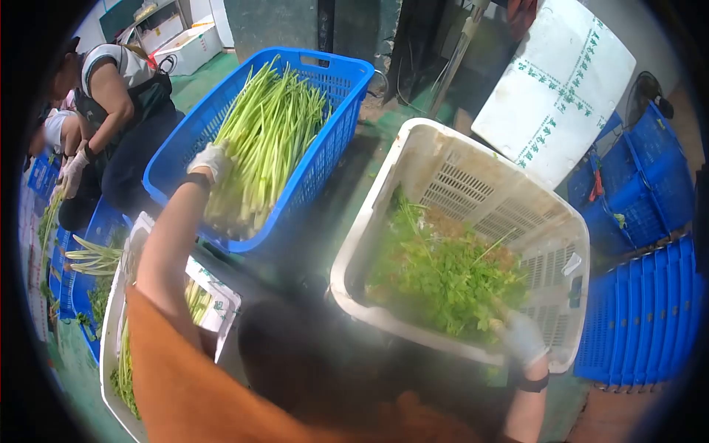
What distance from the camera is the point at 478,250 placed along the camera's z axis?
740 mm

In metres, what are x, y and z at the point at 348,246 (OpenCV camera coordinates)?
(-0.032, 0.040, 0.378)

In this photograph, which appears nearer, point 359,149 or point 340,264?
point 340,264

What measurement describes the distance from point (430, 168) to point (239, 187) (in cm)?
51.0

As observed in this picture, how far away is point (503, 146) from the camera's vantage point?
653mm

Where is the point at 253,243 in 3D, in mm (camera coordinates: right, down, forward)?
(-186, 34, 338)

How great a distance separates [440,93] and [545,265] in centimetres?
72.0

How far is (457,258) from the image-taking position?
0.74 m

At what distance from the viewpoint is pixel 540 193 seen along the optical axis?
0.50 m

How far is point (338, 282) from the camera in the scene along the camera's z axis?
0.36 metres

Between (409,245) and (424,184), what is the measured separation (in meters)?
0.21

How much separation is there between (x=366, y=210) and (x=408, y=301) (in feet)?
1.22

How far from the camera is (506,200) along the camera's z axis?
0.61m

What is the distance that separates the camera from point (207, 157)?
0.32 m

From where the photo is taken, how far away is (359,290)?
67.9 centimetres

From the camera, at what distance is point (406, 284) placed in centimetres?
66.7

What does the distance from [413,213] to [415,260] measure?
0.17m

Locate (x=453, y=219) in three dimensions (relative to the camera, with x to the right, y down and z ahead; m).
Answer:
(0.304, -0.010, 0.766)

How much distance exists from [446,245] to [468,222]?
0.433ft
